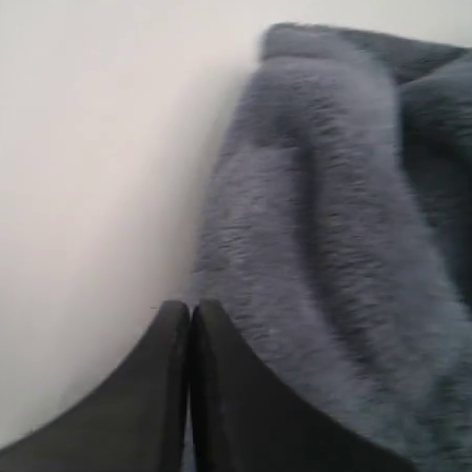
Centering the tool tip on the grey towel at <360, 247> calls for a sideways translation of 5 cm to the right.
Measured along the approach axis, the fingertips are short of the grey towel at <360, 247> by 4 cm.
